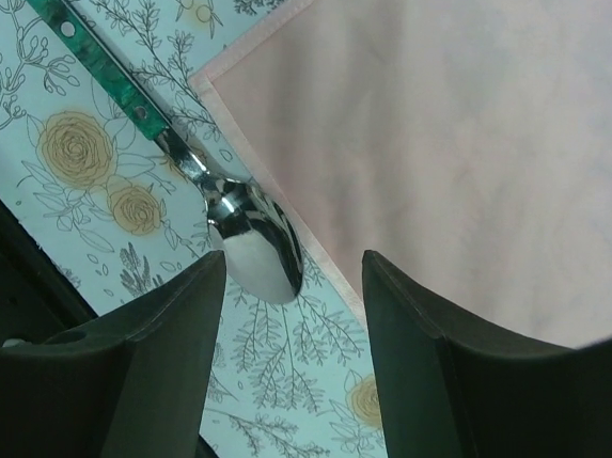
Depth-wise, along the approach, the spoon at 249,227 lies in front of the fingers by 0.034m.
Measured left/right from the fingertips, the spoon at 249,227 sits 0.020m left.
In this image, the pink cloth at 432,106 sits on the gripper's right.
Projected onto the approach axis, the distance from the fingertips to the pink cloth comes to 0.073m.
